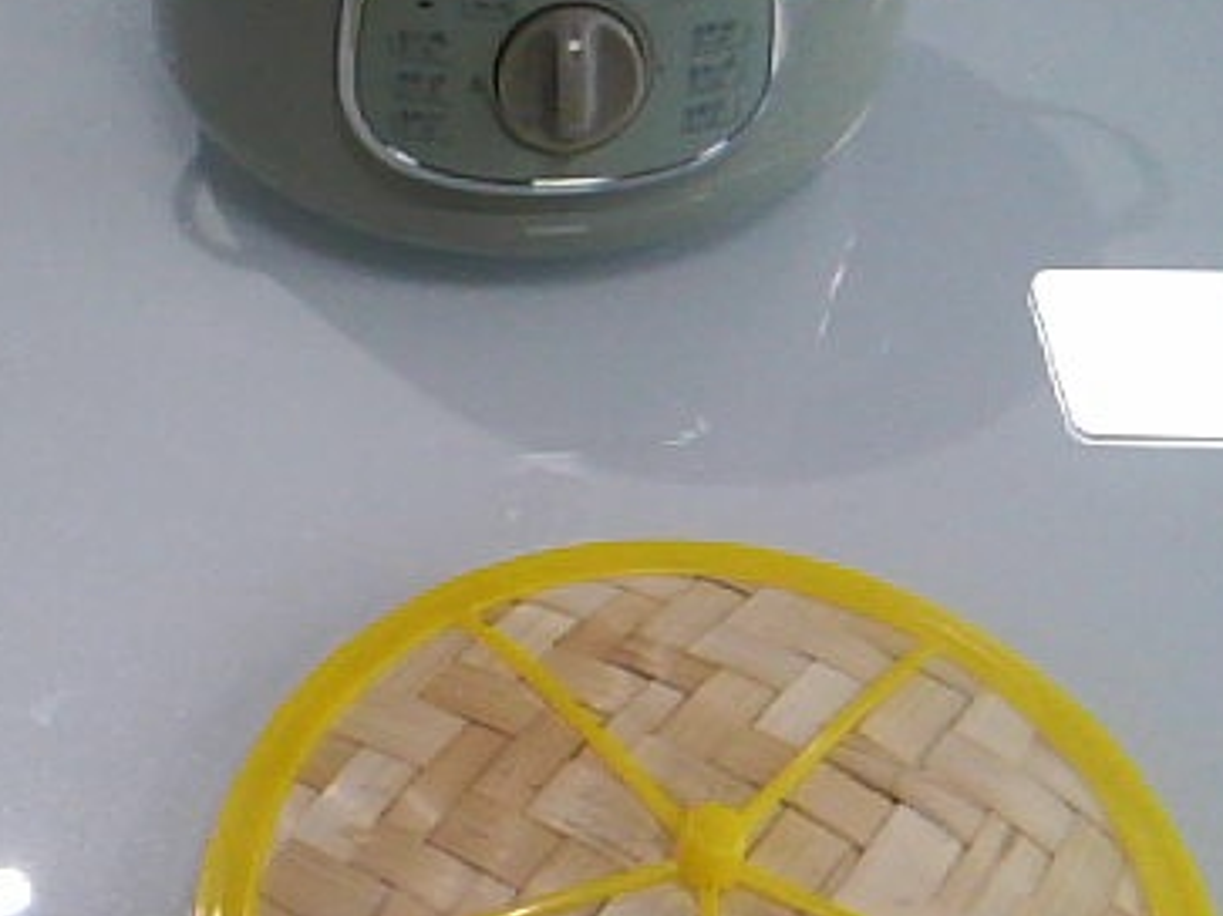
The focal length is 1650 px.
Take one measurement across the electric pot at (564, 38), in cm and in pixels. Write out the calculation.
Physical size ~ 22.2 cm
Edge pixels: (163, 48), (891, 48)
Size in pixels = 891 - 163 = 728 px
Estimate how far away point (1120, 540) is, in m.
0.453
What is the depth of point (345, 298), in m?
0.521
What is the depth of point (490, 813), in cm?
36.0
